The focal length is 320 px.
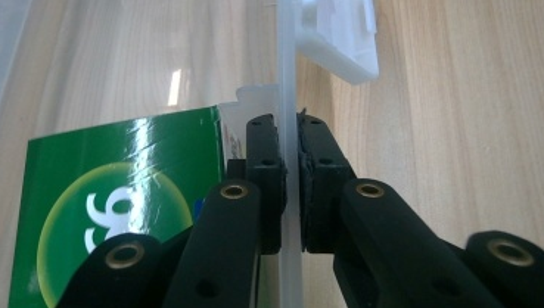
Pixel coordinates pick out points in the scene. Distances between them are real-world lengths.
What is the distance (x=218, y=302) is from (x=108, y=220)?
0.073 m

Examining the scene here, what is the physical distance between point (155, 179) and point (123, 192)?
0.012 meters

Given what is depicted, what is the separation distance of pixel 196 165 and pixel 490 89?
0.571 feet

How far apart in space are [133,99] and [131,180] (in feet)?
0.391

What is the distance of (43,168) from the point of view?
0.111 meters

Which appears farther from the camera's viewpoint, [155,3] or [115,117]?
[155,3]

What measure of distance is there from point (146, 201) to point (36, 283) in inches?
1.71

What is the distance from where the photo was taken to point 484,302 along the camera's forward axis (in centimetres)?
4.8

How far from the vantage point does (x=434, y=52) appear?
196mm

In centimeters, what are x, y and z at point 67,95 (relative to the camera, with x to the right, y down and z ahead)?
(-14.2, -4.1, 21.5)

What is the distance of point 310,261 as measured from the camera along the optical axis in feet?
0.546

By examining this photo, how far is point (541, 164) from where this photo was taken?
0.169 meters

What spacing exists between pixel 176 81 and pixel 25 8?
153 millimetres

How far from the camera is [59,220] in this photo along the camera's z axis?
106 millimetres

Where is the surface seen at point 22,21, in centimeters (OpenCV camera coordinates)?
(-19.5, -10.4, 24.1)

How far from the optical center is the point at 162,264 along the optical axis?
2.40 inches

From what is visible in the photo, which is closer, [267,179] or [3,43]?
[267,179]

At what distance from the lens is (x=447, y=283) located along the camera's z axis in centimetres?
5.2

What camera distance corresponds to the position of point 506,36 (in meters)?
0.194

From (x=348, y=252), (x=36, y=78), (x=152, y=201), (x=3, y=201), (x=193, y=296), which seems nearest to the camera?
(x=193, y=296)

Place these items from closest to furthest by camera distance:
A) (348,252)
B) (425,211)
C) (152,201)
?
(348,252) < (152,201) < (425,211)

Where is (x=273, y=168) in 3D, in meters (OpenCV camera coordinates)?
(0.000, 0.004, 0.082)

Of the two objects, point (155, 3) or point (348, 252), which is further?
point (155, 3)
